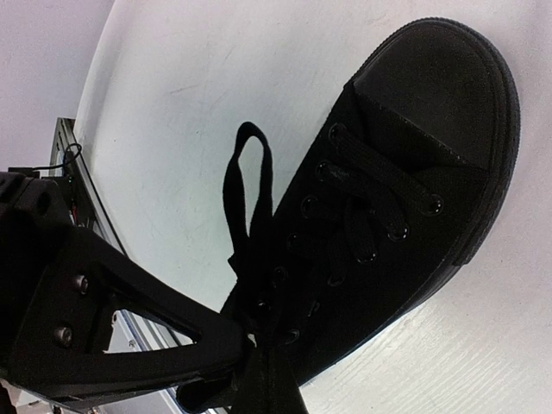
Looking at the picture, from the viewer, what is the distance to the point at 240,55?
0.680 ft

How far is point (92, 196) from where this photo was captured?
0.400m

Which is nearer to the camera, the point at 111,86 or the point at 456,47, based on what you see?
the point at 456,47

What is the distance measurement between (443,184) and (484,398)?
12.6 cm

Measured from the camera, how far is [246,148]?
20.7 cm

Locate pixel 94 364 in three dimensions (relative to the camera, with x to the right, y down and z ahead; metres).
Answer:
(-0.055, 0.049, 0.073)

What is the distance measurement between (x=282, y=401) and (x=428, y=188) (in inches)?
3.29

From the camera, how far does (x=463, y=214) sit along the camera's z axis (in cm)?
9.4

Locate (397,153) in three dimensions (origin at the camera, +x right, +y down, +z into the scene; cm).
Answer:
(4.6, -1.9, 10.0)

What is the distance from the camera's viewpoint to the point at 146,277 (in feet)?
0.337

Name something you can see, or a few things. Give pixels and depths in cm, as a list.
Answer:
- shoe (414, 155): 9.7 cm

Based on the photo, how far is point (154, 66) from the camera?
28.8 centimetres

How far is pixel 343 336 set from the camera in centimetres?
12.8

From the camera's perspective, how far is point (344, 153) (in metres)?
0.112

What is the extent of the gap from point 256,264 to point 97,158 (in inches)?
15.42

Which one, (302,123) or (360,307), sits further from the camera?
(302,123)

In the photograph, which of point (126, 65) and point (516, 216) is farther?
point (126, 65)

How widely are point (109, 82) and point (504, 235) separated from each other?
486mm
